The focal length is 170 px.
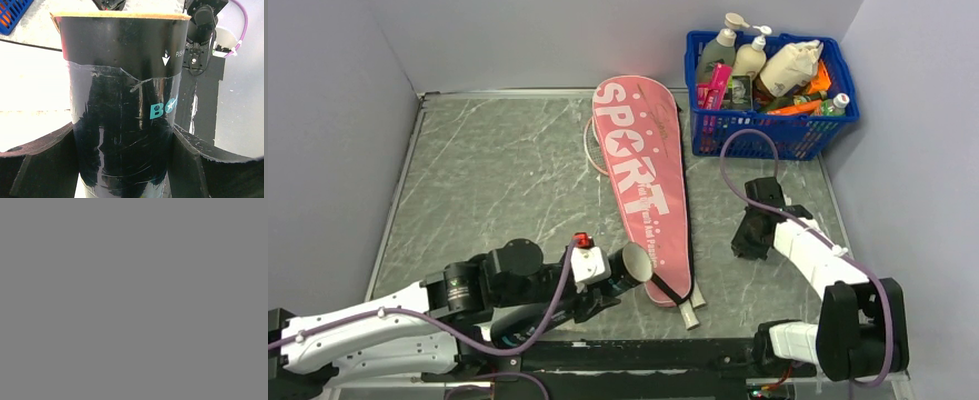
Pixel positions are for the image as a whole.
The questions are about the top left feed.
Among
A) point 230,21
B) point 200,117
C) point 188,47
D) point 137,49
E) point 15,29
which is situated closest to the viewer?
point 137,49

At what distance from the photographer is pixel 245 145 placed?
34.5 cm

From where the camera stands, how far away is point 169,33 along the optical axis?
67 mm

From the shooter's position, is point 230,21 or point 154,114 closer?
point 154,114

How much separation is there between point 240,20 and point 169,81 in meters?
0.527

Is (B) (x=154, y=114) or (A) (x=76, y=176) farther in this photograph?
(A) (x=76, y=176)

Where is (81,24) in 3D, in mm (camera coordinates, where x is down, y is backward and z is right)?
(-29, -64, -20)

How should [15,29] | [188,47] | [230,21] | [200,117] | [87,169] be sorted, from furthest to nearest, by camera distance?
1. [15,29]
2. [230,21]
3. [188,47]
4. [200,117]
5. [87,169]

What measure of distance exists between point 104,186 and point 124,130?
0.043 meters

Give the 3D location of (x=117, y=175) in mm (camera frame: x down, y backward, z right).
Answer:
(43, -92, -8)

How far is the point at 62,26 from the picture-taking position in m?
0.071

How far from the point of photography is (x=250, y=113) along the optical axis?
1.207 feet

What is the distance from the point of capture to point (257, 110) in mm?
369

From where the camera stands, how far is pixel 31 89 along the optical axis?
39.1cm

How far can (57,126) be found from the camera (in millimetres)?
385

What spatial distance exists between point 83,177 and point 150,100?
71 millimetres

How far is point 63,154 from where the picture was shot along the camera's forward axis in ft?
0.303

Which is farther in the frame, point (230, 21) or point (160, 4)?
point (160, 4)

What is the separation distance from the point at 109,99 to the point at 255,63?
0.474 m

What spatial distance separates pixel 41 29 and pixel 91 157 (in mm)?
534

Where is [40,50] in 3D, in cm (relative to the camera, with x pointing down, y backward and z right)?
(-12.6, -42.5, -23.7)

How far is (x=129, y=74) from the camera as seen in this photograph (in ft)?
0.224
